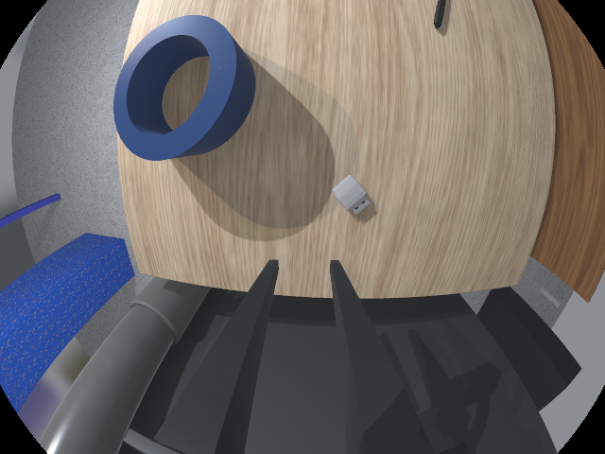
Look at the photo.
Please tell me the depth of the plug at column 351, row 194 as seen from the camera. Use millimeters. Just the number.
162
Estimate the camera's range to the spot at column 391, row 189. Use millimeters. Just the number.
168
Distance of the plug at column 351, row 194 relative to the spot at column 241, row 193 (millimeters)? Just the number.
91
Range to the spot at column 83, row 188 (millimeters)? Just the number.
943
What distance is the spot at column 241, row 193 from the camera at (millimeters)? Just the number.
175
